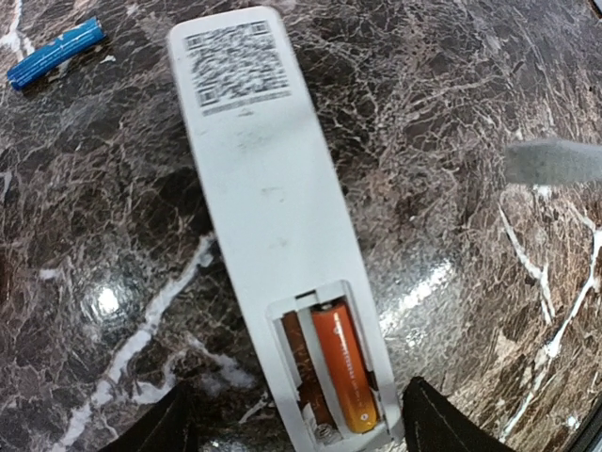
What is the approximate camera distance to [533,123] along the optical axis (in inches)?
5.05

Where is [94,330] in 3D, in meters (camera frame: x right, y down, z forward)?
(-0.067, 0.035, 0.092)

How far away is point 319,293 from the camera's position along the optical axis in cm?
8.3

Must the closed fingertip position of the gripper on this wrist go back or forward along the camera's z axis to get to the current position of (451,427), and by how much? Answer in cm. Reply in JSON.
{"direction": "back", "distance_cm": 3.2}

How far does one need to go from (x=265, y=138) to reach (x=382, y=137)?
5.1 centimetres

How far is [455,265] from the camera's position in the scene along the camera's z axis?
0.375 ft

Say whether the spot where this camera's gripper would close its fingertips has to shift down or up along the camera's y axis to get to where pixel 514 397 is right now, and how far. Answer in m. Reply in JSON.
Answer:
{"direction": "down", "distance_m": 0.030}

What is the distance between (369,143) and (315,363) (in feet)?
0.248

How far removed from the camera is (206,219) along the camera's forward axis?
0.329 feet

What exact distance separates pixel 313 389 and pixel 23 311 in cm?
10.6

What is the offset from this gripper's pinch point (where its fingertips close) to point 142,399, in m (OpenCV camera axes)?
(-0.055, 0.006, 0.000)

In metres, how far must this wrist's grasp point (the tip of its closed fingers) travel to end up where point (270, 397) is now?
0.013

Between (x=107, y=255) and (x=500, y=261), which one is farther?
(x=500, y=261)

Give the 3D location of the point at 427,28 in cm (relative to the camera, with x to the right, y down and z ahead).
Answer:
(6.2, -9.1, 12.0)

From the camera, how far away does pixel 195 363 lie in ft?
0.317

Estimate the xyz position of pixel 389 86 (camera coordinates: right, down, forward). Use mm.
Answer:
(38, -55, 114)

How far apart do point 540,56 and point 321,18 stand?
14.1 centimetres

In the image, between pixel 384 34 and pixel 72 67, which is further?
pixel 384 34

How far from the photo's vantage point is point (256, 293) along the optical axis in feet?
0.261

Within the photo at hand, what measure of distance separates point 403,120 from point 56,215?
5.18 inches

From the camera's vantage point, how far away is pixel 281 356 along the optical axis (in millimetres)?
80

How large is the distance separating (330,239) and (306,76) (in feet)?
0.207

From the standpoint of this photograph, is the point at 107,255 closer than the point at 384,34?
Yes

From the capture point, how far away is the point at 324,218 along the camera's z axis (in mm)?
84

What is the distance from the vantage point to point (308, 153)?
0.275 feet
